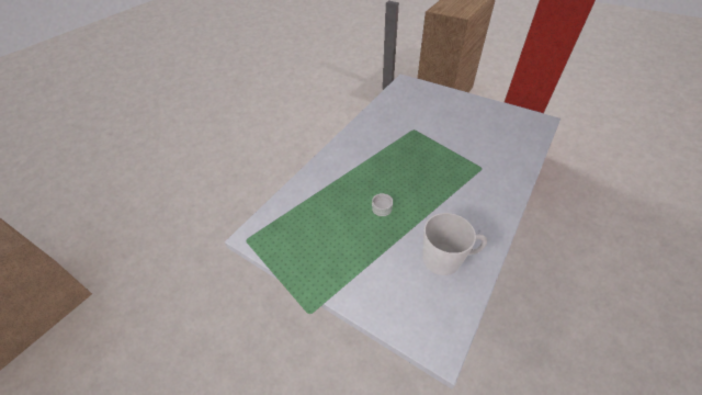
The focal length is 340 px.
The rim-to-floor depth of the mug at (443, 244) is 0.094m.
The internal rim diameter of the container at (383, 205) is 0.045m.
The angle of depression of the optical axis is 48 degrees.
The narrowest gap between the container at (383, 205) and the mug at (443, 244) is 0.121m.
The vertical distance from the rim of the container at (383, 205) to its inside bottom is 0.021m.
